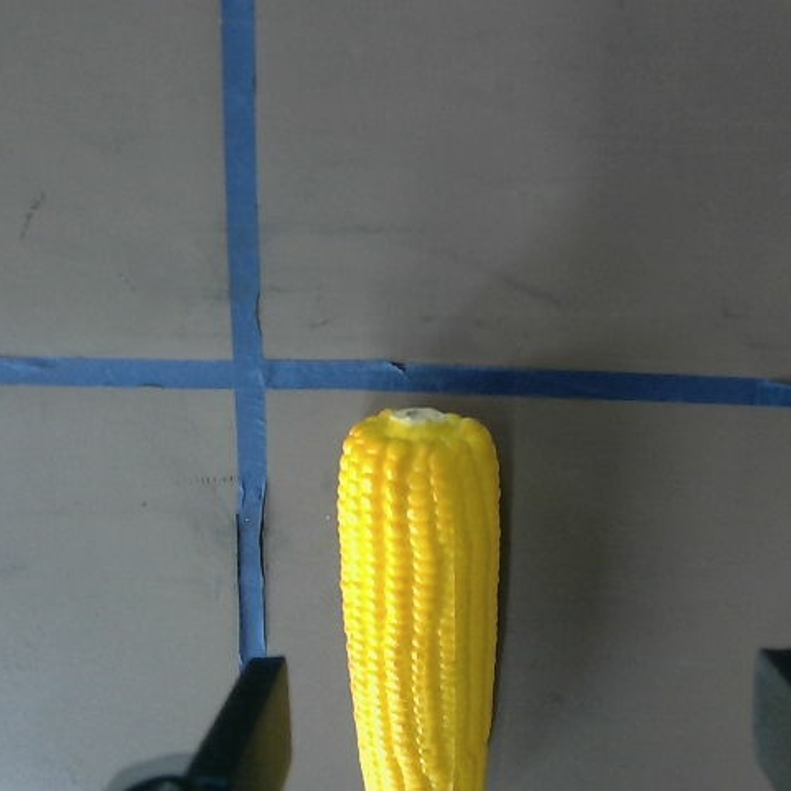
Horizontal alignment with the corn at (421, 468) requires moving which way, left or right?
left

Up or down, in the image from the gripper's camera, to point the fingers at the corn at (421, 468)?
up

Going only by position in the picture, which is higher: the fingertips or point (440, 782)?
the fingertips

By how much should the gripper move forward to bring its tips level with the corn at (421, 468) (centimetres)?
about 7 centimetres

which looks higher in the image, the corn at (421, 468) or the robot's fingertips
the corn at (421, 468)

